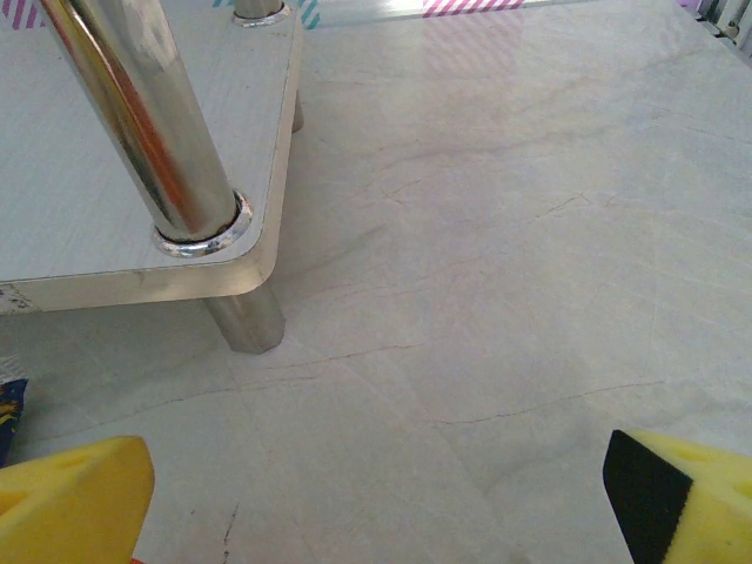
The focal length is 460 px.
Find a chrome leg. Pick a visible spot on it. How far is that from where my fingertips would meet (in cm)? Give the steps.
Where the fingertips would meet: pixel (377, 457), depth ≈ 9.3 cm
Chrome leg: pixel (249, 317), depth ≈ 17.2 cm
Ahead = object depth - fingertip depth = 17.2 - 9.3 = 7.9 cm
Right of the fingertips ≈ -4.6 cm
Down from the fingertips ≈ -2.2 cm
Distance = √(ahead² + right² + down²) = √(7.9² + (-4.6)² + (-2.2)²) = 9.4 cm
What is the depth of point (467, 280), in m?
0.203
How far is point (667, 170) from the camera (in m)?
0.237
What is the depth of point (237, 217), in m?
0.143
